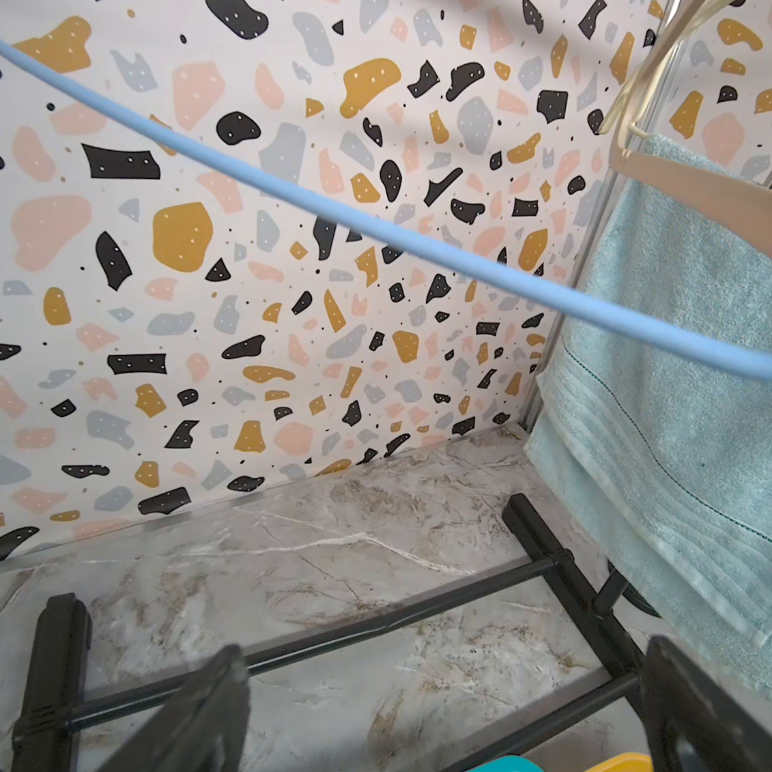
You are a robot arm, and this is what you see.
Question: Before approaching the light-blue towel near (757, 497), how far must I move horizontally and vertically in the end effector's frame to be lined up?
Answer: right 22.1 cm, down 11.1 cm

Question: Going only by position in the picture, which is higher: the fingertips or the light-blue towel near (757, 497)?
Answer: the light-blue towel near (757, 497)

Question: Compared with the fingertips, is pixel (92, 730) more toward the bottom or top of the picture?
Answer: bottom

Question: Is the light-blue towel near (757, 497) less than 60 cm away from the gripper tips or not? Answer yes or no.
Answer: yes

